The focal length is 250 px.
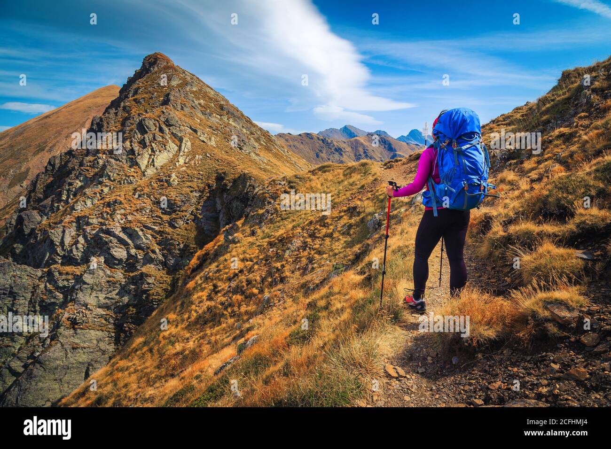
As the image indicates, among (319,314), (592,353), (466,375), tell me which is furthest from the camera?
(319,314)

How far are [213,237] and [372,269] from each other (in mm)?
27856

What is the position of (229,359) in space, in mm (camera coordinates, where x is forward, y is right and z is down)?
(8375, -2511, 4459)

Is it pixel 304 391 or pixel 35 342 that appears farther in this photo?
pixel 35 342

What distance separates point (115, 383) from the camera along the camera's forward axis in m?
17.5

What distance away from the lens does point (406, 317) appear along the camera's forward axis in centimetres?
504

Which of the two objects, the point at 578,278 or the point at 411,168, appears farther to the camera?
the point at 411,168

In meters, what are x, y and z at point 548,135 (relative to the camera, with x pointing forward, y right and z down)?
(13.19, 12.57, -4.61)

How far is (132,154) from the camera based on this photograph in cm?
3859

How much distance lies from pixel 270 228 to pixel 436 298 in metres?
18.7

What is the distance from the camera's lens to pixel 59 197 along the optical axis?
3725 centimetres

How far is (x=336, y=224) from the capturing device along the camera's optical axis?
1897 cm

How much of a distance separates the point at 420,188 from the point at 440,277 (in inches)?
112

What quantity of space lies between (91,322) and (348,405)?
30.9m

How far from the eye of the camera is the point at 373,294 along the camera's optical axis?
654cm

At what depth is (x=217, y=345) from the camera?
1332 cm

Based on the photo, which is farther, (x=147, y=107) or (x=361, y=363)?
(x=147, y=107)

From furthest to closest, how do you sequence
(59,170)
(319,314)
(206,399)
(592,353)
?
(59,170)
(319,314)
(206,399)
(592,353)

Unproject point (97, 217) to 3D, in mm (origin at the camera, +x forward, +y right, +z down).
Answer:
(30828, -25116, -825)

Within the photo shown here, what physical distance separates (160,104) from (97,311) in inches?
1586

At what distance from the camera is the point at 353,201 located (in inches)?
837

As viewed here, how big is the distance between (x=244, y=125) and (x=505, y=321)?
6562cm

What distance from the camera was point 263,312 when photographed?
13.0 m
